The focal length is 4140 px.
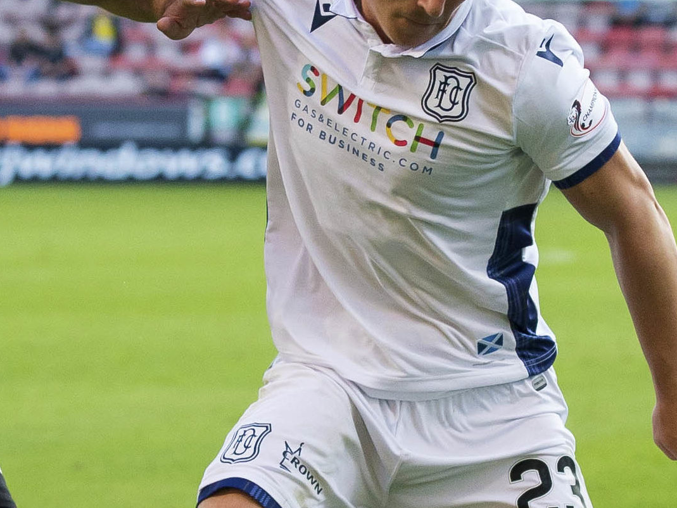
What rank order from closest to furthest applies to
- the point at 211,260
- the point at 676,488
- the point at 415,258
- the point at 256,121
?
the point at 415,258 → the point at 676,488 → the point at 211,260 → the point at 256,121

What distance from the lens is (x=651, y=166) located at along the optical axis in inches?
2263

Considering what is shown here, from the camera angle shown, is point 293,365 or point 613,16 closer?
point 293,365

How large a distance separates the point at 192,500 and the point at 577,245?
2444 cm

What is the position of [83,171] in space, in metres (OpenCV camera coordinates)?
(-3.67, -1.19, 59.49)

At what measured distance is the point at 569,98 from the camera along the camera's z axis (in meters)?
7.99

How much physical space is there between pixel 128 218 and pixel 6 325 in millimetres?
18648

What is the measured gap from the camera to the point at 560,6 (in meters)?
62.0

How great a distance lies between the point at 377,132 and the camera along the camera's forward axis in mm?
8274

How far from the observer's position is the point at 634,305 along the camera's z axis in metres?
8.12

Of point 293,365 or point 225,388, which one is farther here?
point 225,388

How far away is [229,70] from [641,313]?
184 feet

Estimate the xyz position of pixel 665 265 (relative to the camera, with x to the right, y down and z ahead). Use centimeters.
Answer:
(63, 2, 802)

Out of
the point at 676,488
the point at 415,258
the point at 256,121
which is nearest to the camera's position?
the point at 415,258

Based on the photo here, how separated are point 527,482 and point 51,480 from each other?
9886 millimetres

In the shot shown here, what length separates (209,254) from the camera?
38584 mm

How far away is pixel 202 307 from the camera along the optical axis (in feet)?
100

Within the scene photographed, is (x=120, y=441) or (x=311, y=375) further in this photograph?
(x=120, y=441)

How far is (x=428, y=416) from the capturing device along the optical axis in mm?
8315

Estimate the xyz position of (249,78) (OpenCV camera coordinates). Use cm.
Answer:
(-134, -265, 6278)

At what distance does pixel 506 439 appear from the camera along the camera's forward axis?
828 centimetres

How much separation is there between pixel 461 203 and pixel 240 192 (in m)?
48.4

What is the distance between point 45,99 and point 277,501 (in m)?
52.7
